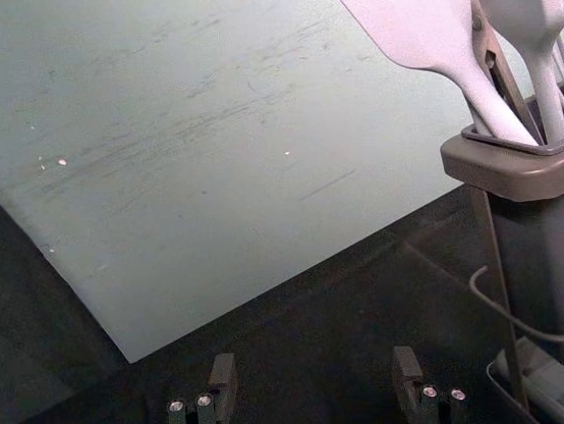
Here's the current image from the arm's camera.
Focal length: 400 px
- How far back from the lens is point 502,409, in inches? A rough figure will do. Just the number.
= 10
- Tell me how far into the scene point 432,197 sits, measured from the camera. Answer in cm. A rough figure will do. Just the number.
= 82
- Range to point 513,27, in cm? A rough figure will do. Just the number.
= 14
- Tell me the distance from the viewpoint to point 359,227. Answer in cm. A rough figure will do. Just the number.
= 79
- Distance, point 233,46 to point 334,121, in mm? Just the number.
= 213
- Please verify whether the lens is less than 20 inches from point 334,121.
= no
